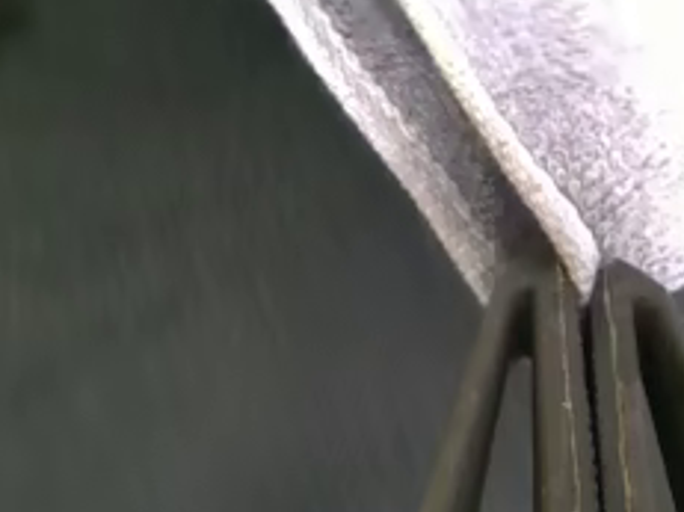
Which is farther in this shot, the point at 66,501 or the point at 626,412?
the point at 66,501

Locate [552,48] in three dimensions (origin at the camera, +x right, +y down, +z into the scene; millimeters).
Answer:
(41, -40, 185)

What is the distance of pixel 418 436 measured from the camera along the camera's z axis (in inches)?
7.83

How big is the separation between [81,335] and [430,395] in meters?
0.069

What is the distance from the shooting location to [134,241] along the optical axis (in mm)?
183

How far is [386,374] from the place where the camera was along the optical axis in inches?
7.73

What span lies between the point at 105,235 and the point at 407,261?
58 mm

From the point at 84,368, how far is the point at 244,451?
3.4 centimetres

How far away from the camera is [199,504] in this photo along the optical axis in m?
0.187

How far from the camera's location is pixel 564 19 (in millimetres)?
187

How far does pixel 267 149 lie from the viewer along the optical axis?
18.9 cm

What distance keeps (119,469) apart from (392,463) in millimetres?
53

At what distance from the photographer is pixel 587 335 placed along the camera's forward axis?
10.9cm

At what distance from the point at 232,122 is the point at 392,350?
5.5cm

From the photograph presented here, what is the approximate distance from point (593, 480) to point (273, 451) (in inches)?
4.22

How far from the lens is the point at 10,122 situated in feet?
0.580

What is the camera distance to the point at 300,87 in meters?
0.190

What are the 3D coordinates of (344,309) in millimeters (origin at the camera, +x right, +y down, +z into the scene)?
(1, 11, 194)

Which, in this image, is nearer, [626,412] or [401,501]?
[626,412]

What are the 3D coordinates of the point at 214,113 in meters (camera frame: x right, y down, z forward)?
(-0.023, -0.026, 0.186)
